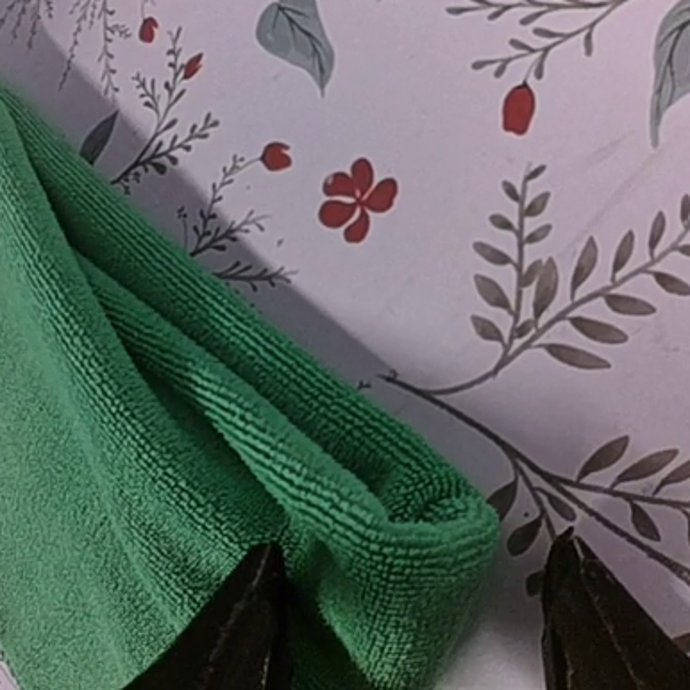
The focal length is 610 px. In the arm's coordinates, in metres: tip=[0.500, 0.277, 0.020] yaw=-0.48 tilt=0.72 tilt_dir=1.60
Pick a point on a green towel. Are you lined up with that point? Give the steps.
Green towel: pixel (106, 426)
Spot straight below the gripper: (416, 568)
Gap right in the image ≈ -0.056 m
Gap up in the image ≈ 0.023 m
Image right, in the arm's axes = (cos(yaw), sin(yaw)) = (cos(-0.48), sin(-0.48)) = (0.887, -0.462)
Image up, in the arm's axes = (-sin(yaw), cos(yaw)) = (0.462, 0.887)
Move = gap right × image right + gap up × image up = -0.056 × (0.887, -0.462) + 0.023 × (0.462, 0.887) = (-0.039, 0.046) m
New position = tip + move = (0.500, 0.277) + (-0.039, 0.046) = (0.461, 0.323) m
Length of the move = √((-0.039)² + 0.046²) = 0.060 m
Lined up (within 0.02 m)? 0.060 ≥ 0.02, so no
